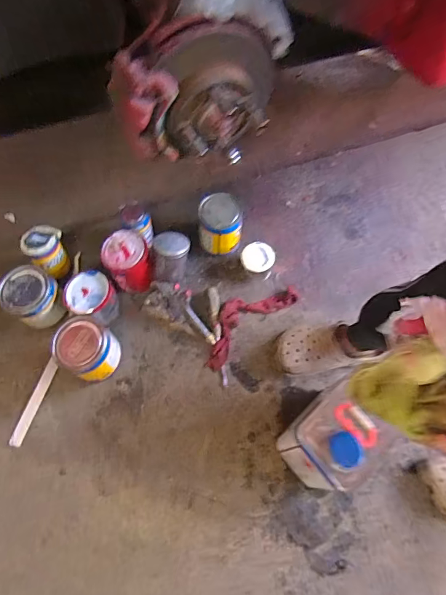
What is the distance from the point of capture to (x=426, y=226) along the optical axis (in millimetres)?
1118

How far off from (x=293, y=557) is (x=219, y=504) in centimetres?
15.6

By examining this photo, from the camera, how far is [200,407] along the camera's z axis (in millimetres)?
889

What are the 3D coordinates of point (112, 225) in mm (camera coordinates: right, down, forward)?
(-319, -220, 1106)

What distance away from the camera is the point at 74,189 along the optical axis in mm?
1313

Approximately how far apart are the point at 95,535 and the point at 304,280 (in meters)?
0.676

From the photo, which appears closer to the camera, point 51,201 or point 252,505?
point 252,505

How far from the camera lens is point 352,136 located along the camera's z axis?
1475 mm

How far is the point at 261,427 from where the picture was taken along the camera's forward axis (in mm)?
889

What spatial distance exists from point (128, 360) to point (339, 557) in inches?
21.46

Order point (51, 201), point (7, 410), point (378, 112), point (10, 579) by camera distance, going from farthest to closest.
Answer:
point (378, 112) → point (51, 201) → point (7, 410) → point (10, 579)

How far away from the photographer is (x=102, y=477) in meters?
0.857

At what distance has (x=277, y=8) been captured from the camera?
1.568 feet

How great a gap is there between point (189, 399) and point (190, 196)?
1.916 ft

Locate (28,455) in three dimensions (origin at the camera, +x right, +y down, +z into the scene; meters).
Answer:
(-0.392, 0.299, 0.866)

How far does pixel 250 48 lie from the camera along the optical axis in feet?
1.671

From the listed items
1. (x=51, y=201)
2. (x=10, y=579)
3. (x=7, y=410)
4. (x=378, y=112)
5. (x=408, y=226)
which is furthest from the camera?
(x=378, y=112)

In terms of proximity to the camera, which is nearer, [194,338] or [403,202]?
[194,338]

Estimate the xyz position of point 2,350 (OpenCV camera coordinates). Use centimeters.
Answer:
(-50.9, 10.6, 94.5)

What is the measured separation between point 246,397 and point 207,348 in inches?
5.25

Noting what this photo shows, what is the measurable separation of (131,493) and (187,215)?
688mm

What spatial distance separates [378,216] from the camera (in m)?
1.114
